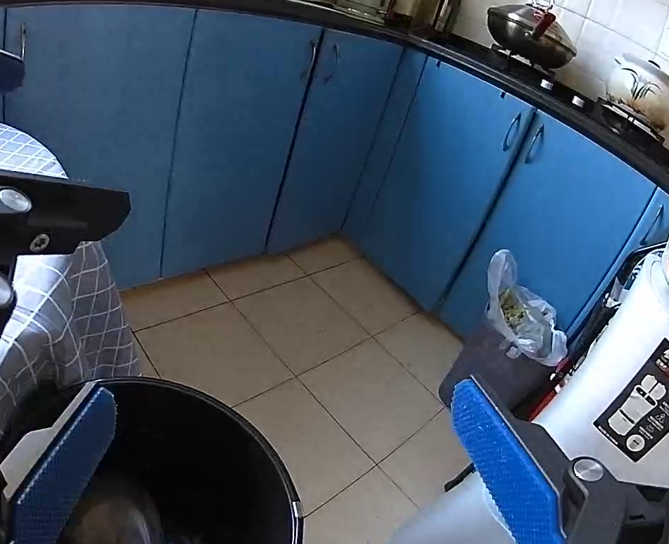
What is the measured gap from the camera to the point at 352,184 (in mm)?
1427

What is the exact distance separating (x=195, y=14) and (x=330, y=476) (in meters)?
0.984

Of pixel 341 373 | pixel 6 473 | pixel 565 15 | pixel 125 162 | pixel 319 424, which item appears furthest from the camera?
pixel 565 15

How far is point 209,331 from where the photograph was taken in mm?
1062

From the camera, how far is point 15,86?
0.128 m

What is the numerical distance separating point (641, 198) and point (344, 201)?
952 mm

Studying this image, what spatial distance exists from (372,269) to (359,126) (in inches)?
19.68

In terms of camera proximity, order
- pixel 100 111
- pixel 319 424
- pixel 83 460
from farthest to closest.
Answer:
pixel 319 424
pixel 100 111
pixel 83 460

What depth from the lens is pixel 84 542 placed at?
33.9 cm

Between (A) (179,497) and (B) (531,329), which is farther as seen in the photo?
(B) (531,329)

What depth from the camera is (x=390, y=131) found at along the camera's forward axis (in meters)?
1.315

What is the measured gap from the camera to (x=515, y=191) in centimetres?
108.5

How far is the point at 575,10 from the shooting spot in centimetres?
120.6

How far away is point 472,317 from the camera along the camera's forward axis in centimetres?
127.6

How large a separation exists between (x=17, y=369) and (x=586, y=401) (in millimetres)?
548

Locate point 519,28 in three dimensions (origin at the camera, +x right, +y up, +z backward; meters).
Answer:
(0.588, 0.728, -1.084)

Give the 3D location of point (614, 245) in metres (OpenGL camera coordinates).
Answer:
(0.717, 0.061, -0.933)

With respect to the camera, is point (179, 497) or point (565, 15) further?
point (565, 15)

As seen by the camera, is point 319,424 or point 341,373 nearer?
point 319,424

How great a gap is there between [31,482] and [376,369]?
44.25 inches

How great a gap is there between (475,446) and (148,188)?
937 mm

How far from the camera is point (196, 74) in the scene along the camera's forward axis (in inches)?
31.27

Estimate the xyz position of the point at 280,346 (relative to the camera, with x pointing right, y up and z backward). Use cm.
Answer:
(-13.8, -19.3, -110.3)
